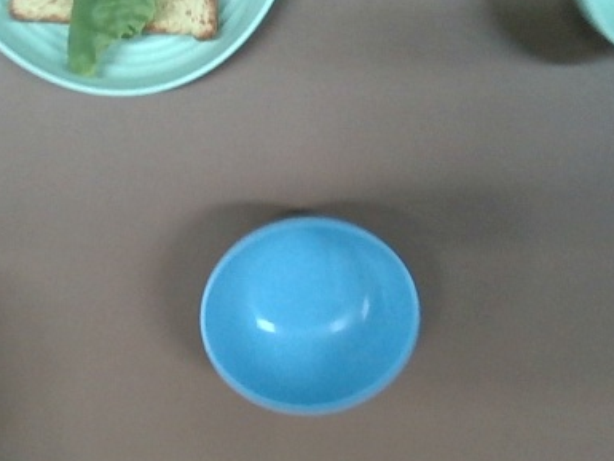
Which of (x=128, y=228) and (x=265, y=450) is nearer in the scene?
(x=128, y=228)

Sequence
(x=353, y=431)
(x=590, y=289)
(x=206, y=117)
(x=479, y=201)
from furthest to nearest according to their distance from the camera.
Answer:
(x=353, y=431) > (x=590, y=289) > (x=479, y=201) > (x=206, y=117)

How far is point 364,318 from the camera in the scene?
423 millimetres

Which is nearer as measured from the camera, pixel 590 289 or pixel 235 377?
pixel 235 377

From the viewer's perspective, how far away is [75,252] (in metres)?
0.413

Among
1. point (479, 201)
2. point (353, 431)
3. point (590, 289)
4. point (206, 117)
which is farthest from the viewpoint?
point (353, 431)

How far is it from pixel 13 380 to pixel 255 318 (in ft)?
0.647

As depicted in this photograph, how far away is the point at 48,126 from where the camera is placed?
1.255 feet

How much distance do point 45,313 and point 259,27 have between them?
0.246m

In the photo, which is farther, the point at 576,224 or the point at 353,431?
the point at 353,431

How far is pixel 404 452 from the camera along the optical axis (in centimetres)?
49.2

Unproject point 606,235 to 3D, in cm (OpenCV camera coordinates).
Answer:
(19.9, 0.4, 43.5)

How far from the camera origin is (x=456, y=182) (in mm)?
416

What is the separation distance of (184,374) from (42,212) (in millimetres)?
157

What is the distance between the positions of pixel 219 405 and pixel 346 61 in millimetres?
267

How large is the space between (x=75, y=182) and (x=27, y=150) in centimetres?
3.6

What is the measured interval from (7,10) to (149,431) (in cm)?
31.5

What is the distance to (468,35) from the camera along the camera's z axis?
38.3 centimetres

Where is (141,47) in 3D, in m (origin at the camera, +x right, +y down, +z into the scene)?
(-0.097, -0.107, 0.361)

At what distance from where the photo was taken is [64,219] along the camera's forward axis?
1.327 feet

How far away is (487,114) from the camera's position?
0.401 metres

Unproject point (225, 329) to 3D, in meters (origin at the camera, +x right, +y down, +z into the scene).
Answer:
(-0.054, 0.066, 0.403)

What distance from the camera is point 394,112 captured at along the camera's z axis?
1.300ft
